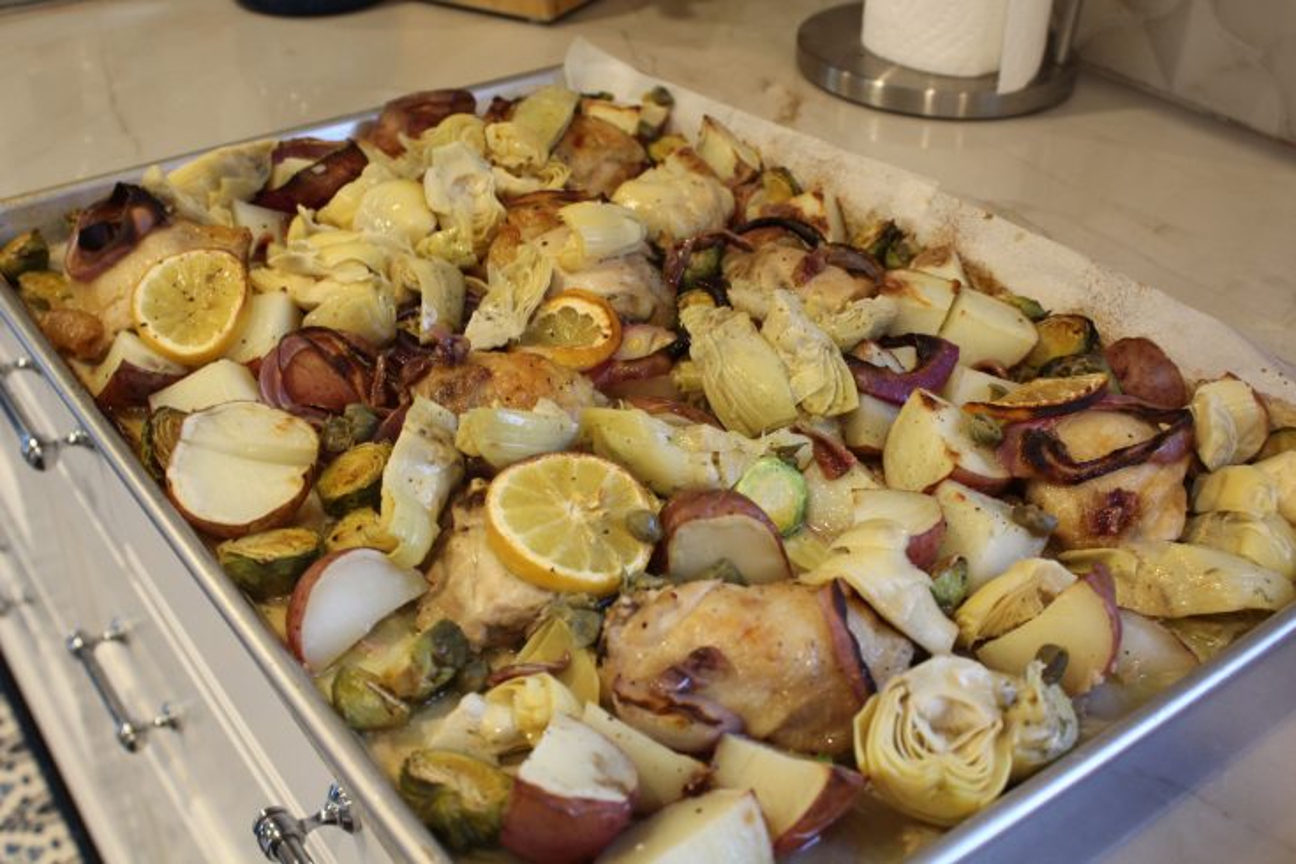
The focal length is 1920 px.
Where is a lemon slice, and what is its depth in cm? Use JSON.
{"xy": [568, 522], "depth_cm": 63.1}
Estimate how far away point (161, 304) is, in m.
0.754
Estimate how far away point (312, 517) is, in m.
0.685
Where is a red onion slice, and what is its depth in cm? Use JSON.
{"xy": [1064, 469], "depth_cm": 66.3}
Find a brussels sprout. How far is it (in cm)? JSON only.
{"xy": [455, 796], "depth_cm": 54.6}
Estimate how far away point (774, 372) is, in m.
0.707
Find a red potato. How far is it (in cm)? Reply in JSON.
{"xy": [240, 468], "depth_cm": 67.5}
